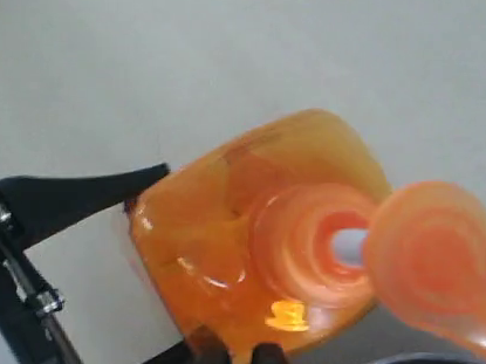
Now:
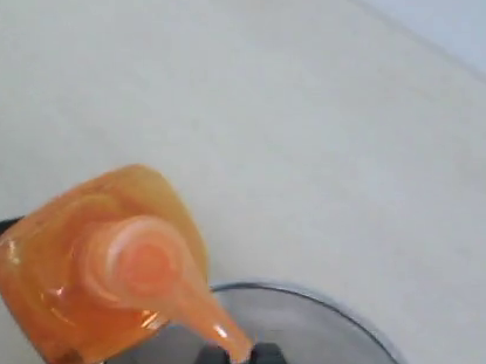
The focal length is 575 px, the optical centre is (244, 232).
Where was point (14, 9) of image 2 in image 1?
out of view
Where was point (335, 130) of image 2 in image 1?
out of view
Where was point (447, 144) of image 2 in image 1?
out of view
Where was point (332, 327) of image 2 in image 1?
out of view
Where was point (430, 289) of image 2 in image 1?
out of view
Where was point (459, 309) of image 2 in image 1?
out of view
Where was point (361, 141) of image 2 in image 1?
out of view
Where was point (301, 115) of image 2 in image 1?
out of view
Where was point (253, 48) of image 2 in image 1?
out of view
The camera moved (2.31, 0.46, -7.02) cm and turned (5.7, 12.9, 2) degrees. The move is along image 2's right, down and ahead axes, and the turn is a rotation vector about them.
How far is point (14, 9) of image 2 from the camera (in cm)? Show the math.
In image 1: out of view, so can't triangulate
Depth by eye ≈ 60.7 cm
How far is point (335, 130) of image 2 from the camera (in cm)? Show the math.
In image 1: out of view, so can't triangulate
Depth by eye ≈ 52.8 cm
